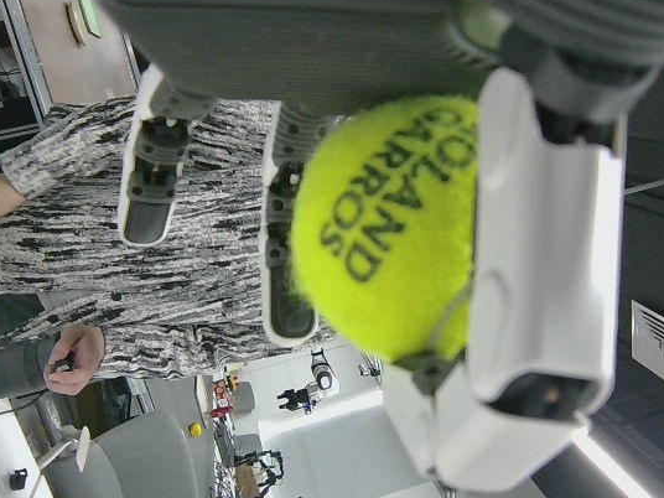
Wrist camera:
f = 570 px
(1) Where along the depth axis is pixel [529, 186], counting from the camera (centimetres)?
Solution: 6.9cm.
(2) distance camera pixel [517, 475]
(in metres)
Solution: 0.086m.
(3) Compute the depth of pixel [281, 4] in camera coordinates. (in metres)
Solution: 0.078m.
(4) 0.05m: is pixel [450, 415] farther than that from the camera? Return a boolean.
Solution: True
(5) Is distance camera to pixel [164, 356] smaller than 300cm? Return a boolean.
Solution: True
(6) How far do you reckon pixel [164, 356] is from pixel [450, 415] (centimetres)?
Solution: 110.4cm.
